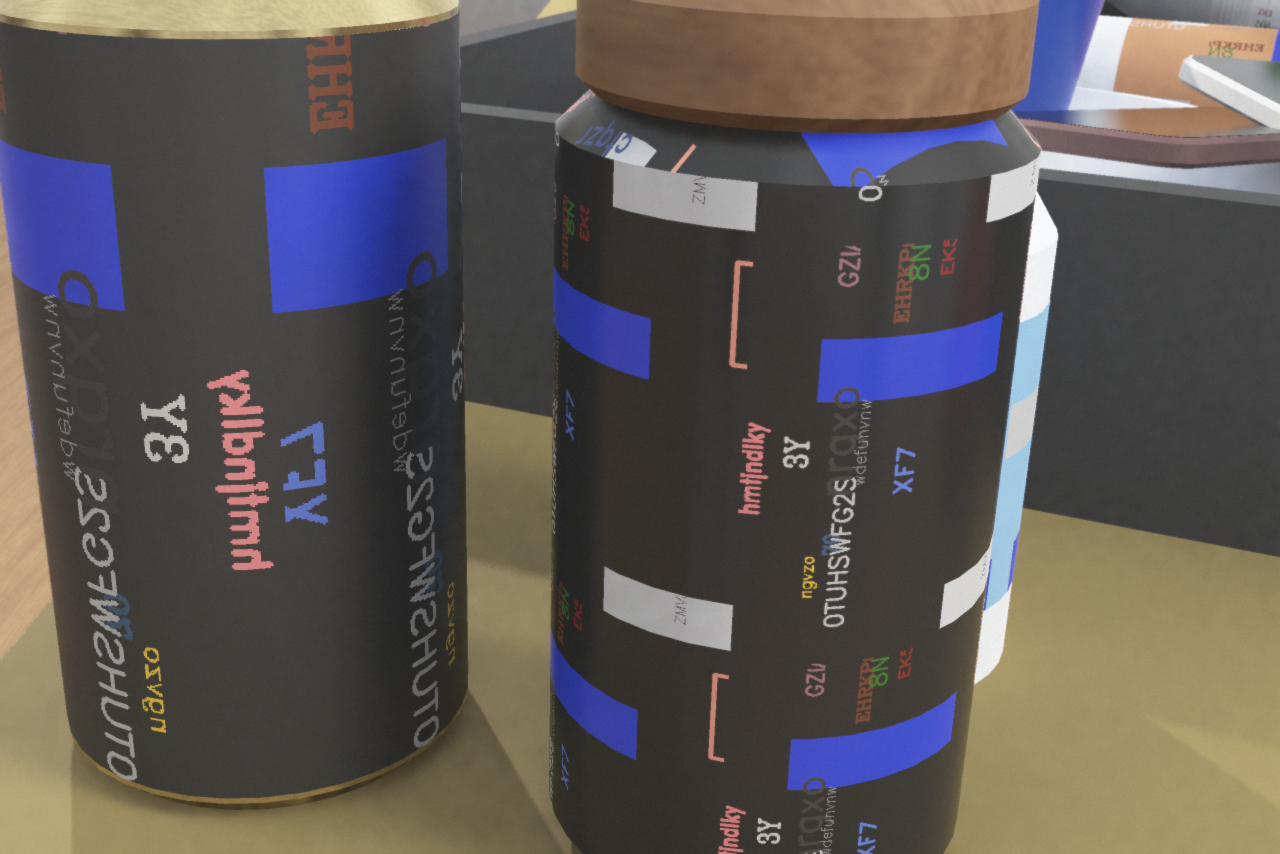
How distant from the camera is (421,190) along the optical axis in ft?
0.713

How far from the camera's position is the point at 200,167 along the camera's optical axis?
0.651 feet

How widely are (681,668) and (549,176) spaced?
0.198 m

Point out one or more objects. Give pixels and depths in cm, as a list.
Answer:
- jar [780,415]: 18.4 cm

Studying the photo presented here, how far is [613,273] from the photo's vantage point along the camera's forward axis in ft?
0.616

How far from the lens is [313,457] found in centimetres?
21.7

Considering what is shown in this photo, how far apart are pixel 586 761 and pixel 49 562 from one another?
90mm

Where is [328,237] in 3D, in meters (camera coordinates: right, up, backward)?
(-0.042, 0.025, -0.207)

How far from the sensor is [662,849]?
21.1cm

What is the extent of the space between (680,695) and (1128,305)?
171 millimetres

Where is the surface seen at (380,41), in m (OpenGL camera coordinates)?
(-0.034, 0.051, -0.204)

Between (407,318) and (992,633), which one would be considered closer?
(407,318)

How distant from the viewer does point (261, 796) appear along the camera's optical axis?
0.234 m

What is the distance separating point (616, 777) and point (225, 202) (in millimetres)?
92

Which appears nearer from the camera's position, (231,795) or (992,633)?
(231,795)

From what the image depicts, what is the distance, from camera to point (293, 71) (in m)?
0.197

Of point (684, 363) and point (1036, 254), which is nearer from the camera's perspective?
point (684, 363)

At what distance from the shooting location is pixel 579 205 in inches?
7.51
